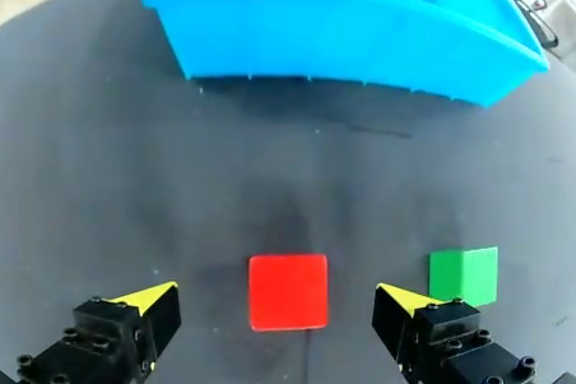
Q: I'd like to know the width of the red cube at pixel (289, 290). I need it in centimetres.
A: ~3.0 centimetres
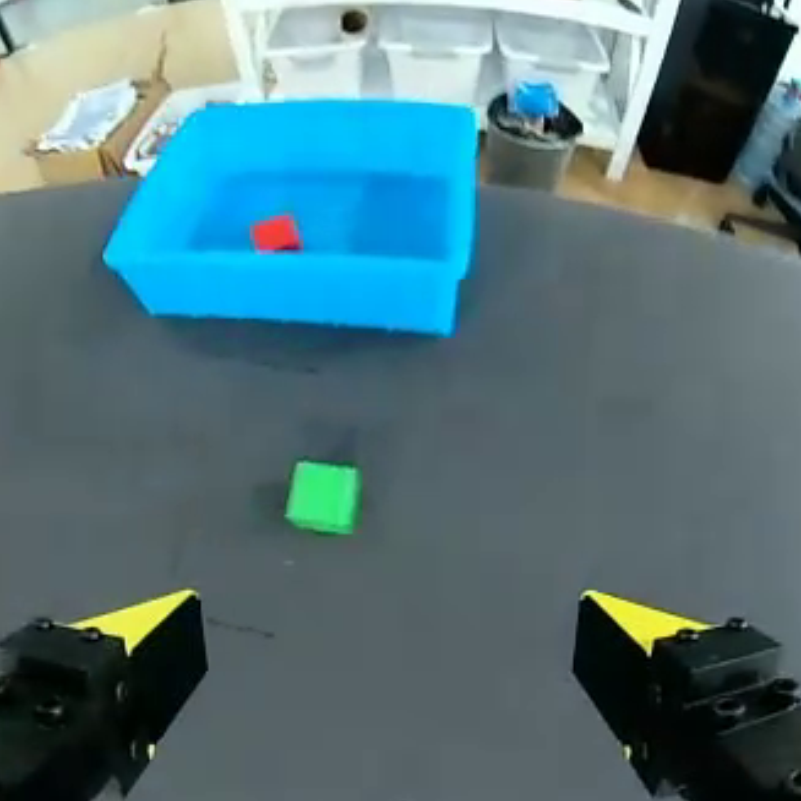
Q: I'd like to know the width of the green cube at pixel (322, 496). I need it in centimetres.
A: ~3.7 centimetres
